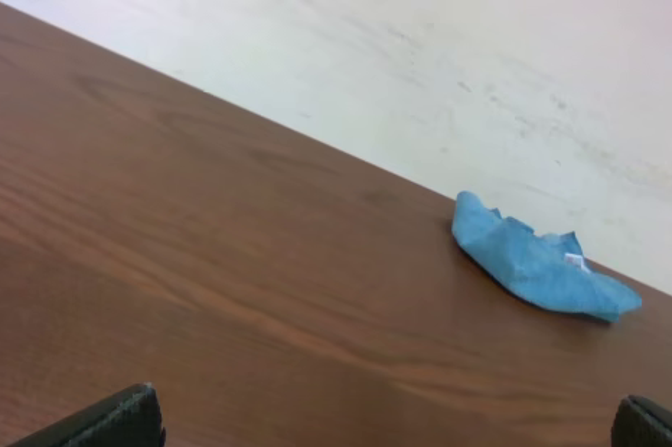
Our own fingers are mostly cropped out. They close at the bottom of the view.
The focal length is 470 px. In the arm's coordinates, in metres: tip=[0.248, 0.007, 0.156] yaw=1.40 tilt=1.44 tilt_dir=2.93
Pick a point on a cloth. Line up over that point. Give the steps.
Cloth: at (537, 264)
Spot straight below the gripper: below the picture
Gap right in the picture ~ 0.205 m
Gap up in the picture ~ 0.338 m
Picture right, in the arm's axes = (cos(yaw), sin(yaw)) = (cos(1.40), sin(1.40)) = (0.170, 0.985)
Picture up, in the arm's axes = (-sin(yaw), cos(yaw)) = (-0.985, 0.170)
Move = gap right * picture right + gap up * picture up = 0.205 * (0.170, 0.985) + 0.338 * (-0.985, 0.170) = (-0.298, 0.259) m
Goal = tip + move = (0.248, 0.007) + (-0.298, 0.259) = (-0.050, 0.266) m
Distance to move = sqrt((-0.298)**2 + 0.259**2) = 0.395 m
Lined up before moving (within 0.02 m)? 0.395 >= 0.02, so no
